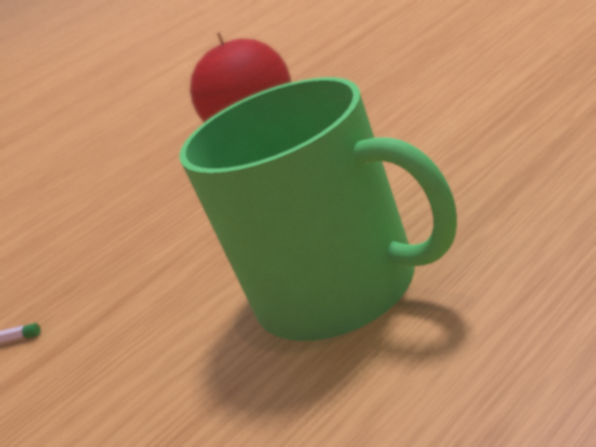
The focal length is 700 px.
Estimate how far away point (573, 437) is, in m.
0.236
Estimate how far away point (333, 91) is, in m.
0.334
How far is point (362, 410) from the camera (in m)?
0.278
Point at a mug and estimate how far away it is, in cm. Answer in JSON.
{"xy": [313, 207], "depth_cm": 28.9}
